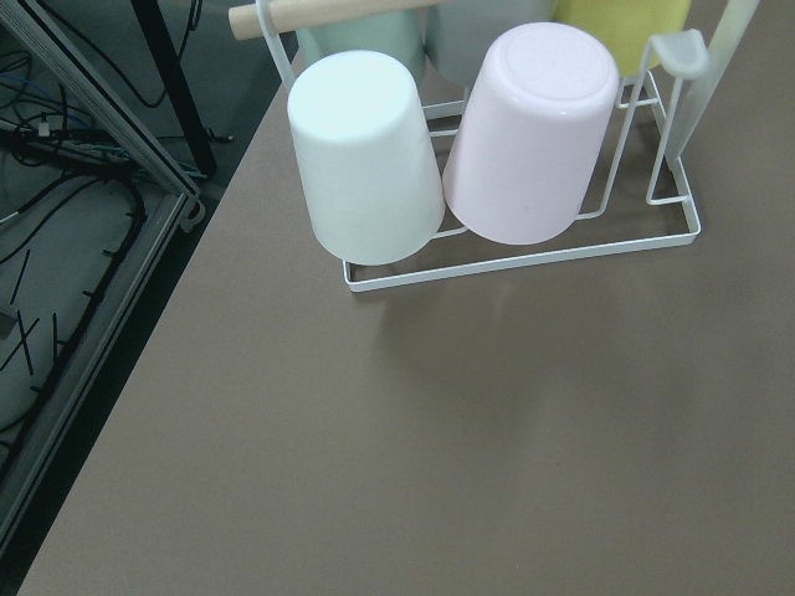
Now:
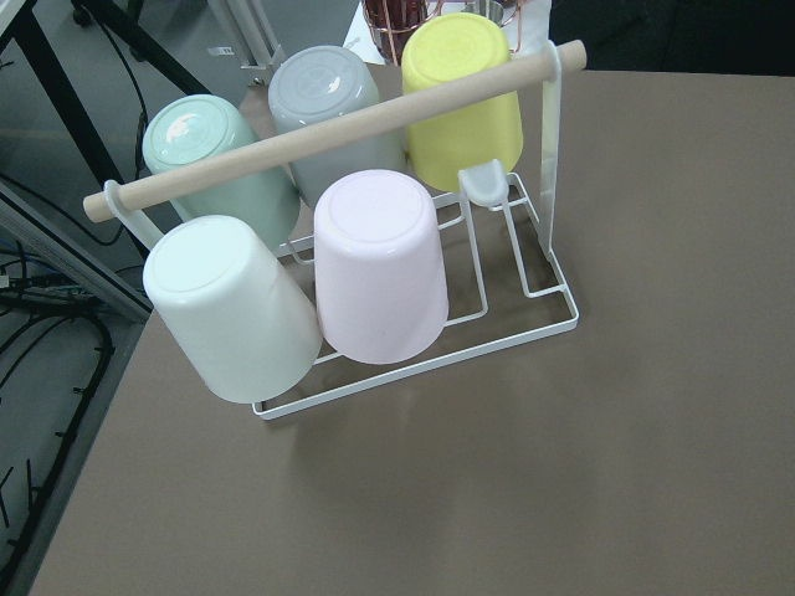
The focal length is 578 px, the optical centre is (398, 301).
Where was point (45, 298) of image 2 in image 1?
[78, 156]
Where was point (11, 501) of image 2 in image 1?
[36, 350]
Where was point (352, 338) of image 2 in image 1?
[488, 211]
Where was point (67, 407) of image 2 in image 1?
[96, 268]
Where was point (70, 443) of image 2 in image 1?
[97, 304]
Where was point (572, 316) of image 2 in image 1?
[689, 230]
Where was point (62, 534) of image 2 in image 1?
[138, 375]
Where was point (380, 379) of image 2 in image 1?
[481, 266]
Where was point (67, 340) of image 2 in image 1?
[99, 202]
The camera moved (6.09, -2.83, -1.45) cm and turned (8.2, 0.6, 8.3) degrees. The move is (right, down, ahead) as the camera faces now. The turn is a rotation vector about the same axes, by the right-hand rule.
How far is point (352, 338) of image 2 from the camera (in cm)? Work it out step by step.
Match in image 1: (488, 211)
Lens distortion: small
Without the rotation = (488, 211) rotated by (-8.2, -0.6, -8.3) degrees = (473, 283)
Disparity in x = 473 - 352 = 121 px
Pixels from centre = 473 - 398 = 75 px
Depth = (focal length * move right - pixels from centre * move ahead) / disparity = (578 * 6.09 - 75 * (-1.45)) / 121 = (3520.02 - (-108.75)) / 121 = 3628.77 / 121 = 30.0 cm
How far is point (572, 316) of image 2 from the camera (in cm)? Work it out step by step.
Match in image 1: (689, 230)
Lens distortion: small
Without the rotation = (689, 230) rotated by (-8.2, -0.6, -8.3) degrees = (671, 273)
Disparity in x = 671 - 572 = 99 px
Pixels from centre = 671 - 398 = 273 px
Depth = (focal length * move right - pixels from centre * move ahead) / disparity = (578 * 6.09 - 273 * (-1.45)) / 99 = (3520.02 - (-395.85)) / 99 = 3915.87 / 99 = 39.6 cm
